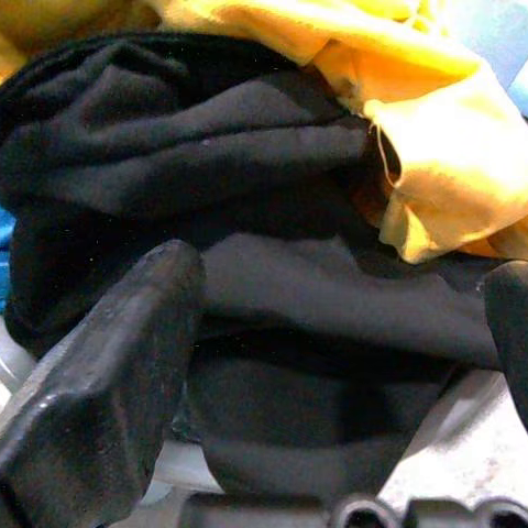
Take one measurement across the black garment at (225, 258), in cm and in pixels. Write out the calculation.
Actual size ≈ 19.0 cm
Opposite edges: (5, 83), (421, 413)
Apparent size = sqrt((421 - 5)^2 + (413 - 83)^2) = 531 px
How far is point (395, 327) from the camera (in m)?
0.166
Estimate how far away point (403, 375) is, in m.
0.195
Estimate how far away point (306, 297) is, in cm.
16.0
